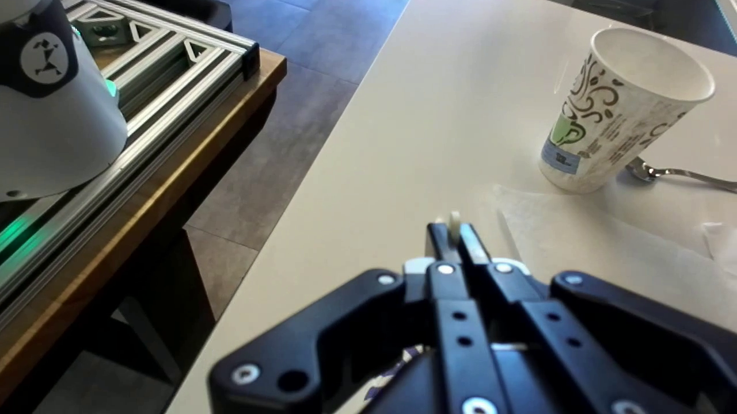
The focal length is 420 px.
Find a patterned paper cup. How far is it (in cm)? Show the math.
Pixel: (633, 105)
Edge pixels: (581, 67), (645, 146)
Apparent span = sqrt((645 - 581)^2 + (146 - 67)^2) = 102 px
True span: about 7.5 cm
Distance = focal length * true span / apparent span = 420 * 7.5 / 102 = 30.9 cm
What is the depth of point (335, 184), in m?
0.333
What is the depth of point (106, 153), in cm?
38.3
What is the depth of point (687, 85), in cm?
30.8
